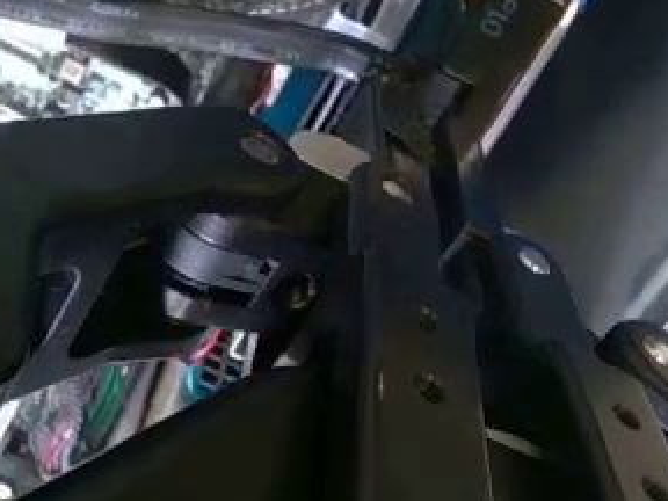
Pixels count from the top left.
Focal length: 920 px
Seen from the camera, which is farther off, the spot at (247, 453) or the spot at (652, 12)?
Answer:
The spot at (652, 12)
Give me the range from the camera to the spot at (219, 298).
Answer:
Approximately 10.8 centimetres
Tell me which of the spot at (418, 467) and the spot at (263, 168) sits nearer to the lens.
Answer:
The spot at (418, 467)
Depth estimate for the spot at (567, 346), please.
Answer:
Approximately 10.3 centimetres
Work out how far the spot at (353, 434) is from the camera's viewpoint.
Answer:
Approximately 7.7 centimetres
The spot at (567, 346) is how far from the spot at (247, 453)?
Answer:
Approximately 4.2 centimetres
